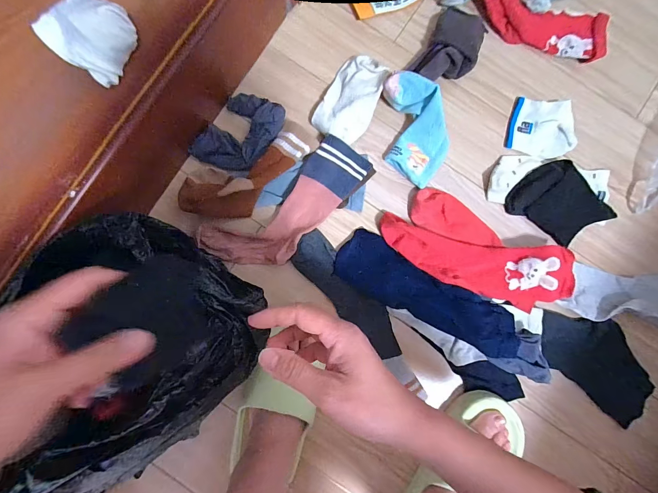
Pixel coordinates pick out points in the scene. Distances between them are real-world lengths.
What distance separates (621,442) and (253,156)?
719mm

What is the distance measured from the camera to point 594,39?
0.479 metres

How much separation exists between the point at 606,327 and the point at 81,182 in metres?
0.726

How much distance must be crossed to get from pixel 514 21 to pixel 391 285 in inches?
18.10

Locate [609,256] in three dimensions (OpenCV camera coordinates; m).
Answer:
(0.455, 0.015, 0.513)

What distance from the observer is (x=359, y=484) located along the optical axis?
48.3 cm

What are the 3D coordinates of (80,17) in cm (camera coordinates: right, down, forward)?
(-23.7, -21.9, 30.2)

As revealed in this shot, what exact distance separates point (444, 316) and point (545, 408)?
218 mm

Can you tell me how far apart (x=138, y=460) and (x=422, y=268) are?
40.0 cm

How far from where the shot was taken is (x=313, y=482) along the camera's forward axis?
477mm

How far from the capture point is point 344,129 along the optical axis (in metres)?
0.476

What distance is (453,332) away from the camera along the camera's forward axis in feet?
1.524

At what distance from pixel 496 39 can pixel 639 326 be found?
512 millimetres

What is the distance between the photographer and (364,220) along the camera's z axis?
1.631 feet

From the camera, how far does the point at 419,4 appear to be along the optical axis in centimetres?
51.3

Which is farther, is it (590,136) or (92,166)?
(590,136)

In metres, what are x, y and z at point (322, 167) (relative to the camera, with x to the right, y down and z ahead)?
(-0.008, -0.120, 0.478)

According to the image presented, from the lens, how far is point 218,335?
332mm

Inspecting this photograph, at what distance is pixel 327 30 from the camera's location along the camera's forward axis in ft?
1.676

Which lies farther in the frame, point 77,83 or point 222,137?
point 222,137
